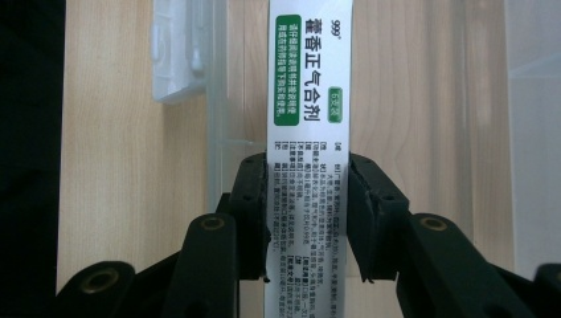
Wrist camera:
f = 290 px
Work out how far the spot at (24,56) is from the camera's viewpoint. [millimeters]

Around 247mm

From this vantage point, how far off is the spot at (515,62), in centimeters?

Around 22.8cm

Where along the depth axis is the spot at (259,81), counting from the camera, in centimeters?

Around 21.8cm

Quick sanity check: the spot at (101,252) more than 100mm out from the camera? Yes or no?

Yes

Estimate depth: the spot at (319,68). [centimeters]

Around 9.6cm

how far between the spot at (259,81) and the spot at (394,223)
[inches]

Around 6.7in

